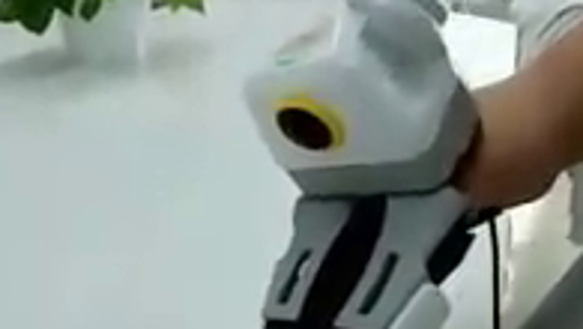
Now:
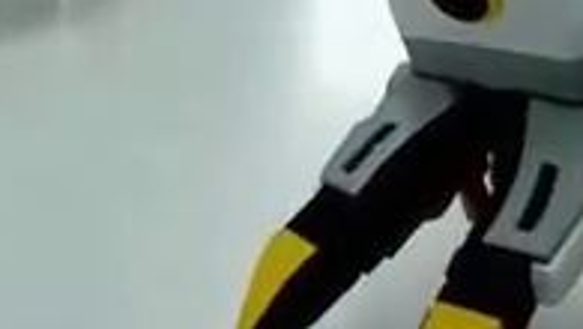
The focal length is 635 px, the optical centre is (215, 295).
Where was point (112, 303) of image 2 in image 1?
[144, 266]
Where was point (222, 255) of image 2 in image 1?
[227, 242]
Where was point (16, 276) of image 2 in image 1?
[81, 248]
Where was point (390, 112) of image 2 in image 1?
moved
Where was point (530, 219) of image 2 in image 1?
moved
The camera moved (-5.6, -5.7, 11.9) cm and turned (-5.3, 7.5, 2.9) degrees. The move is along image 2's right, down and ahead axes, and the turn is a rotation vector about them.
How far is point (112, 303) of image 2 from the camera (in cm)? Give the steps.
Same point in image 1: (144, 266)
Lens distortion: small
Corrected for the turn = (144, 266) rotated by (5.3, -7.5, -2.9) degrees = (54, 211)
Disparity in y = 211 − 303 = -92 px
Pixels from centre = 211 − 295 = -84 px
Depth = (focal length × move down − pixels from centre × move ahead) ÷ disparity = (635 × (-5.7) − (-84) × 11.9) ÷ (-92) = (-3619.5 − (-999.6)) ÷ (-92) = -2619.9 ÷ (-92) = 28.5 cm
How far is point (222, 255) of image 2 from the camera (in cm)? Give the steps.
Same point in image 1: (227, 242)
Lens distortion: small
Corrected for the turn = (227, 242) rotated by (5.3, -7.5, -2.9) degrees = (139, 183)
Disparity in x = 139 − 222 = -83 px
Pixels from centre = 139 − 215 = -76 px
Depth = (focal length × move right − pixels from centre × move ahead) ÷ disparity = (635 × (-5.6) − (-76) × 11.9) ÷ (-83) = (-3556 − (-904.4)) ÷ (-83) = -2651.6 ÷ (-83) = 31.9 cm
